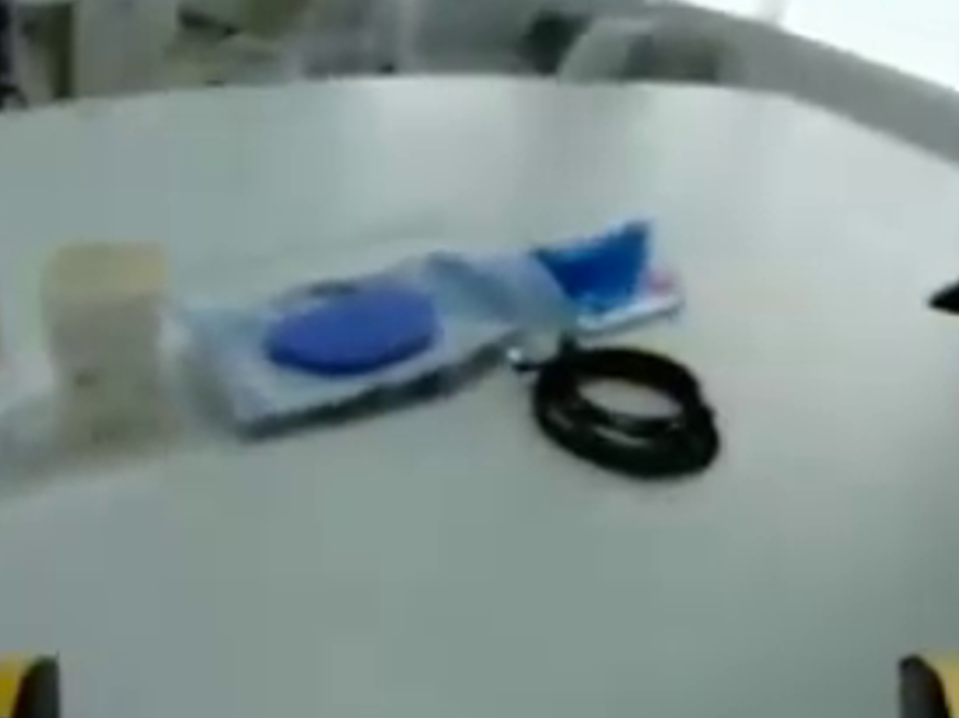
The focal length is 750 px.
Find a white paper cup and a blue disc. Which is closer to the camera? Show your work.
White paper cup: pixel (99, 285), depth ≈ 33.1 cm
Blue disc: pixel (362, 327), depth ≈ 44.6 cm
Depths: 33.1 < 44.6
Answer: white paper cup
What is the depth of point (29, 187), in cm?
61.6
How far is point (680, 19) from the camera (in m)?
2.666
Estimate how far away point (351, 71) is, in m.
2.596
